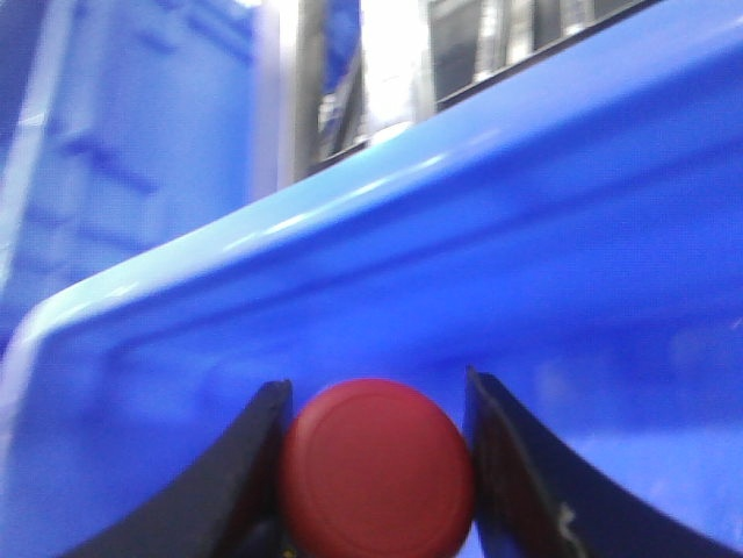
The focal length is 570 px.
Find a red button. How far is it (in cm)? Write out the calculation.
Pixel: (377, 465)
Edge pixels: (282, 468), (470, 468)
Size in the image = 470 − 282 = 188 px
Real size ≈ 3.2 cm
Distance from the camera = focal length × real size ÷ size in the image = 570 × 3.2 ÷ 188 = 9.7 cm
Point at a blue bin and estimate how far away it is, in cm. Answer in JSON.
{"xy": [542, 237], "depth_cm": 14.9}
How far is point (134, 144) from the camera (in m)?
0.34
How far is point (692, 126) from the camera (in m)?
0.11
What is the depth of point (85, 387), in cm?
22.2
